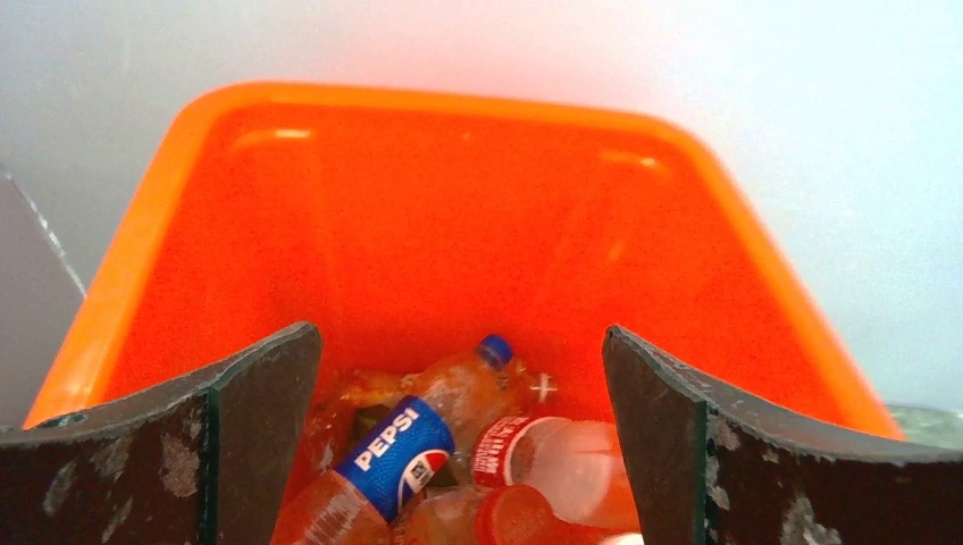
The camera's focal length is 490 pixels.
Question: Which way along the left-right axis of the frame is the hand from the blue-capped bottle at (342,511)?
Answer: right

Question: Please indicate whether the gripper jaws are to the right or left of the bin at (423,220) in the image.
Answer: right

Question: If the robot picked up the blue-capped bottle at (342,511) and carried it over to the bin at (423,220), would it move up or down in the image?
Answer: up

